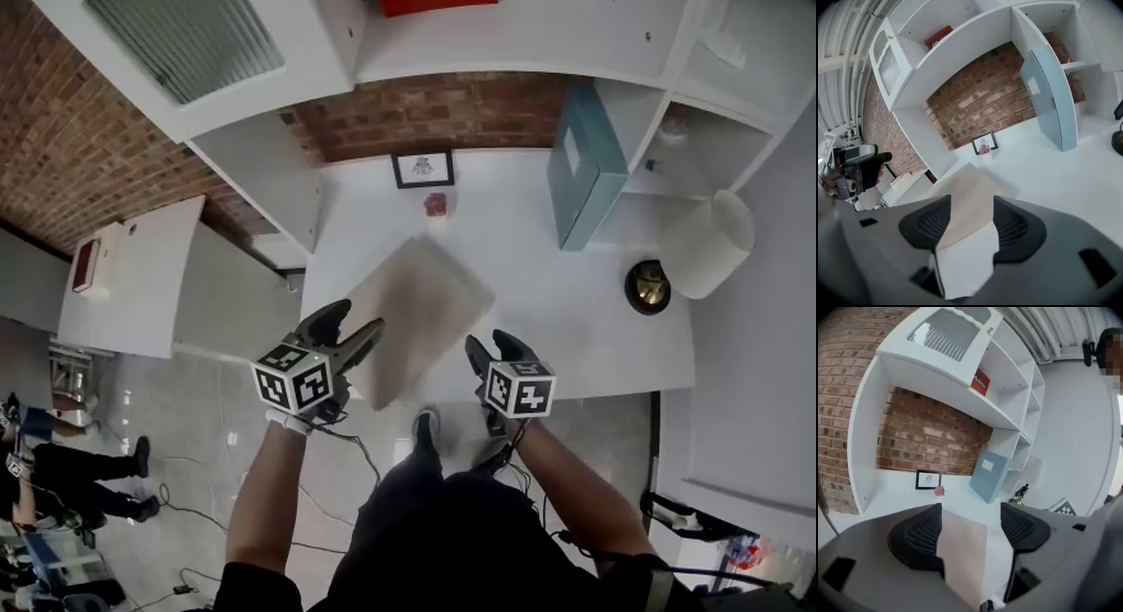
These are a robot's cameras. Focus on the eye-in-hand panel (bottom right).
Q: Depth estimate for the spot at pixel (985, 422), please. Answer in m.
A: 0.599 m.
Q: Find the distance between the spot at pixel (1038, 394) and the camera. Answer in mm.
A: 623 mm.
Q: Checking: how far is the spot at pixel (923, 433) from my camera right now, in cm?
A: 50.2 cm.
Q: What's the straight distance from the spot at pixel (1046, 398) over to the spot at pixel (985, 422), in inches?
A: 40.6 in.
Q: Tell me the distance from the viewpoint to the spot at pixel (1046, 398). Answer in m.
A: 0.807 m.
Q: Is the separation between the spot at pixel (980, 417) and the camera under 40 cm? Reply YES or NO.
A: NO.
